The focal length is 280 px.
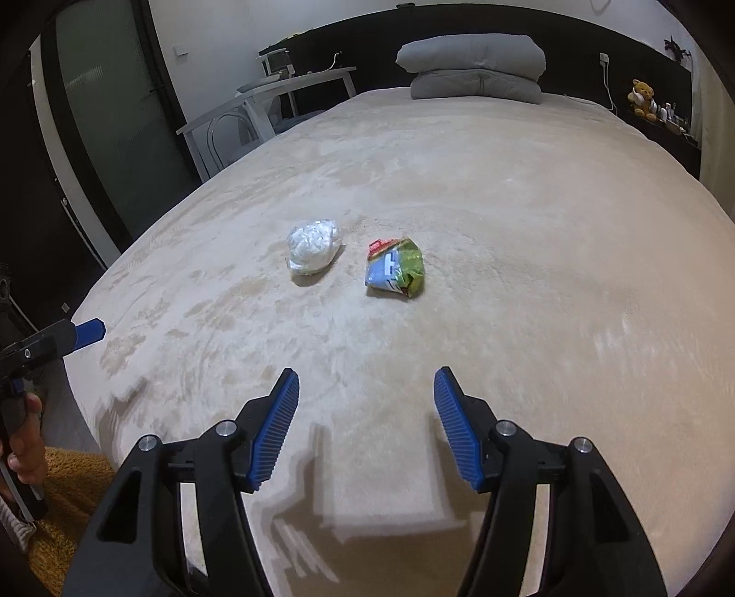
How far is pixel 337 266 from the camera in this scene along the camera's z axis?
26.5 cm

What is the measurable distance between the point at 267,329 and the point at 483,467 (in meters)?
0.204

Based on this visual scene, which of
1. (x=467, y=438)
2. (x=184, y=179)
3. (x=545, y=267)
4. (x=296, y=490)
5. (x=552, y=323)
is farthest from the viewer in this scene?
(x=184, y=179)

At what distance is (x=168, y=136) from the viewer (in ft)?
3.407

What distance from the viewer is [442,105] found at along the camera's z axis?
773 millimetres

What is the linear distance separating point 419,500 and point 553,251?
229 mm

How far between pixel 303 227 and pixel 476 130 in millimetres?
493

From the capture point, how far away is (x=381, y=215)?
1.000 feet

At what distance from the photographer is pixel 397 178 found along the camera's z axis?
360 mm

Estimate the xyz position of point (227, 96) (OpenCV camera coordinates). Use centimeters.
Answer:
(-87.4, -134.1, 128.2)

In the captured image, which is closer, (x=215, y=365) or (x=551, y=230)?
(x=215, y=365)

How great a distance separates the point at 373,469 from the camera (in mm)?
136

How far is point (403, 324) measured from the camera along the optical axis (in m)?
0.201

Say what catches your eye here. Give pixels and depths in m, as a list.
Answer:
- snack wrapper [395, 269]: 0.220 m

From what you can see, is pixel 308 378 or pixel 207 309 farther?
pixel 207 309

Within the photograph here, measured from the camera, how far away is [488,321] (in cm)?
18.5

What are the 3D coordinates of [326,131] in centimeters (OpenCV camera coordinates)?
(-11.3, -52.7, 73.4)

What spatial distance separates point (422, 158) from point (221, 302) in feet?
1.185
